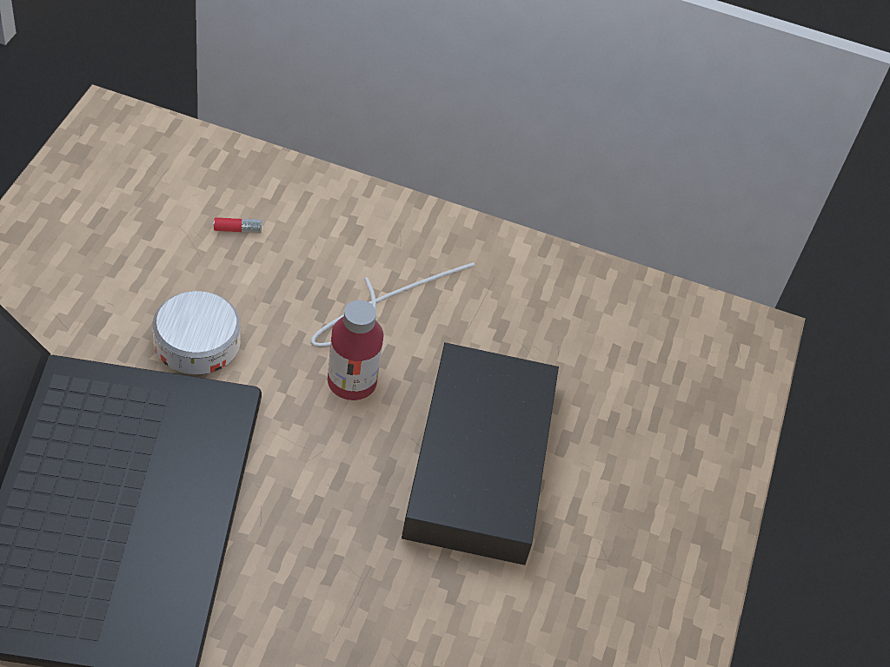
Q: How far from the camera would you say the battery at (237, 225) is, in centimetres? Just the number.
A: 148
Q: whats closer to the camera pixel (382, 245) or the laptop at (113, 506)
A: laptop at (113, 506)
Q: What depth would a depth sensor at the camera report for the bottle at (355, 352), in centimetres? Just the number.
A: 131
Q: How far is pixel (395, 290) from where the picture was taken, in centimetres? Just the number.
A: 146
